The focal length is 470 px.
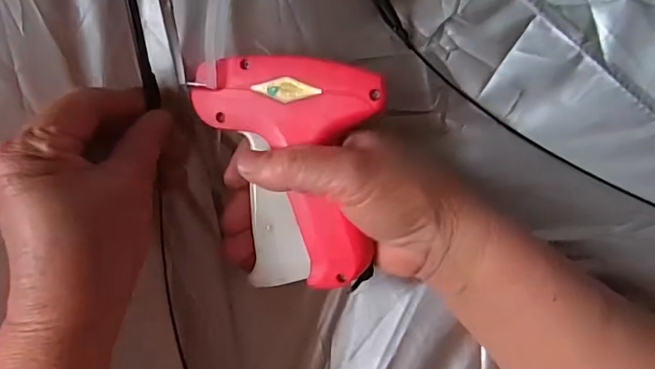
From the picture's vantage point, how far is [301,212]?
247mm

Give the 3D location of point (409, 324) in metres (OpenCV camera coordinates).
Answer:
(0.048, 0.082, 0.273)

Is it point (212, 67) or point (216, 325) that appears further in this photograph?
point (216, 325)

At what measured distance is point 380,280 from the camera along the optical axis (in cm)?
28.5

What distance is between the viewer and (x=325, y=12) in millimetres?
258

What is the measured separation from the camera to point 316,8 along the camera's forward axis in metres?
0.256

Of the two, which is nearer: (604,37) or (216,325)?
(604,37)

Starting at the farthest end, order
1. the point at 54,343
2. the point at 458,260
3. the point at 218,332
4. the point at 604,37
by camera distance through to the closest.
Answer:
the point at 218,332
the point at 604,37
the point at 458,260
the point at 54,343

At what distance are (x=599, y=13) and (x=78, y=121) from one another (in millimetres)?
270

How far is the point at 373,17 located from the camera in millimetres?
263

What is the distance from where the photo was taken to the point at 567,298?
0.696ft

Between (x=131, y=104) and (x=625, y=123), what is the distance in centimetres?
26.6

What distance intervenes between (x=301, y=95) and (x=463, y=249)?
0.108 meters

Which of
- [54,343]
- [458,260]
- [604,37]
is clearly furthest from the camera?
[604,37]

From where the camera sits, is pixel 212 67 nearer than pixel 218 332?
Yes

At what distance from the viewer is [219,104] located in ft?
0.805

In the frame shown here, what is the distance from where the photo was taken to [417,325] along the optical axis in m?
0.272

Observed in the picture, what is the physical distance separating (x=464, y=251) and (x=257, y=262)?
0.363 ft

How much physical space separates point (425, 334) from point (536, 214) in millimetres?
94

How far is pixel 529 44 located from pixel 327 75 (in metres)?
0.119

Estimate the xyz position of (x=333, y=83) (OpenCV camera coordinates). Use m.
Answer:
(0.003, -0.049, 0.228)

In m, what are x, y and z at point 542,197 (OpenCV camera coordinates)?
(0.123, 0.008, 0.268)

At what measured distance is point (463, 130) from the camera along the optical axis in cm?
27.8
